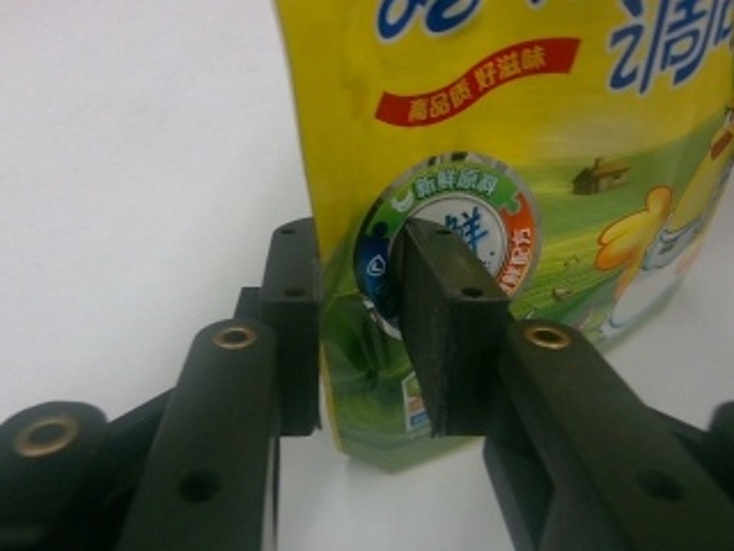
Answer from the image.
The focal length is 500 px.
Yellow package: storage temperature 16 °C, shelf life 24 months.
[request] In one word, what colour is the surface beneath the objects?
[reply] White
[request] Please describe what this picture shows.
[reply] A dark two-fingered gripper holds the edge of a yellow and green package printed with Chinese characters and a cartoon bird, against a plain white background.
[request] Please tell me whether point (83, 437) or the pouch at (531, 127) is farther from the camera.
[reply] The pouch at (531, 127)
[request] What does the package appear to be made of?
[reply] It appears to be made of flexible plastic film.
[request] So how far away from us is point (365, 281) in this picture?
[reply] Approximately 10.4 cm
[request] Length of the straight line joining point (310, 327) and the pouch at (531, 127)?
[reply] Approximately 5.9 cm
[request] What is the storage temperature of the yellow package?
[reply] 16 °C
